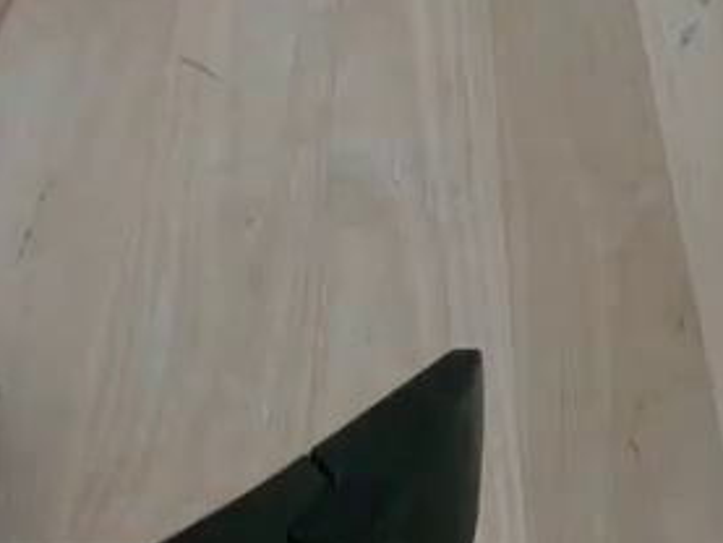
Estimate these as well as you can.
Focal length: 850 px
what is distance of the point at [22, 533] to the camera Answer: 19.1 cm
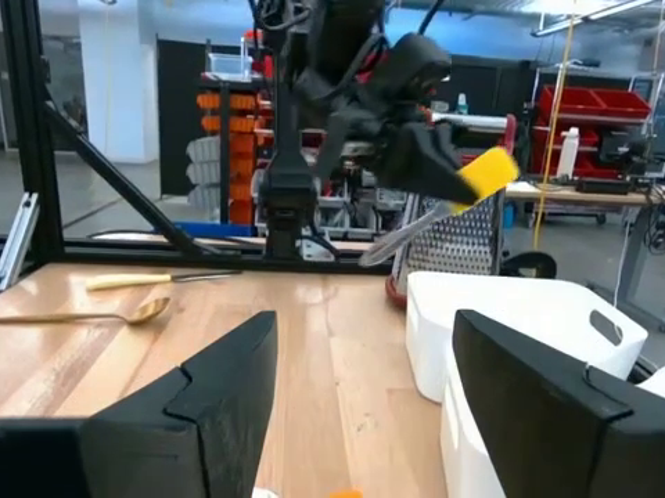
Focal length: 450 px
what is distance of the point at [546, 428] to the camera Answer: 7.1 cm
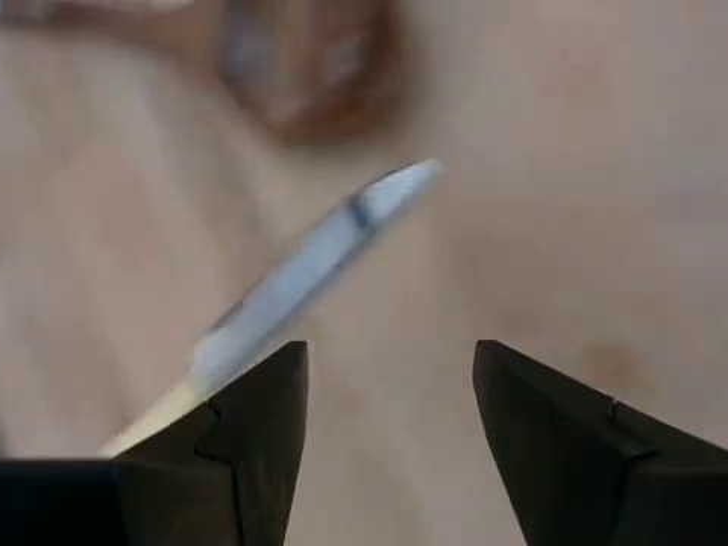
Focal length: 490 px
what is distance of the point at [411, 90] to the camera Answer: 15.5 cm
